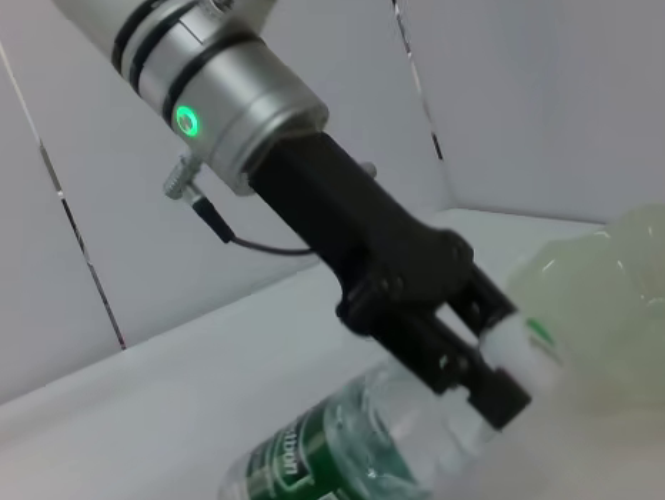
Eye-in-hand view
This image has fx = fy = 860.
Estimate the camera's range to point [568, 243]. I'd estimate 57.8 centimeters.
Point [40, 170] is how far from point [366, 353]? 38.1 centimeters or so.
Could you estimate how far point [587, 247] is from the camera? The camera is 57.3 centimeters from point [587, 247].
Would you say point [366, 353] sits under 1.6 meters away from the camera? Yes
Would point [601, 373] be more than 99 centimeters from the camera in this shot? No
